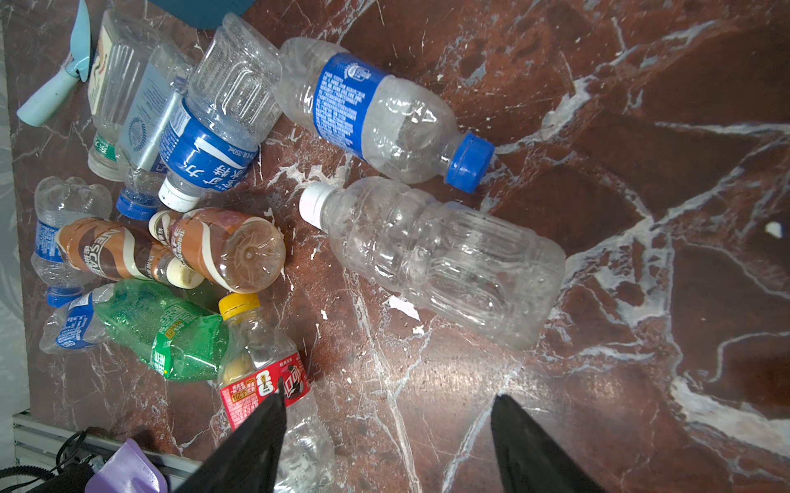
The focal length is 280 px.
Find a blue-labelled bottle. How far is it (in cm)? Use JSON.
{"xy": [226, 115], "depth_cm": 21.3}
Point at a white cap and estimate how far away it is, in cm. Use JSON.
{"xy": [317, 192], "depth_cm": 19.1}
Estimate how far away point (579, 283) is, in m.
0.17
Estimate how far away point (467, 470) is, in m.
0.20
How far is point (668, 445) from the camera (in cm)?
15.5
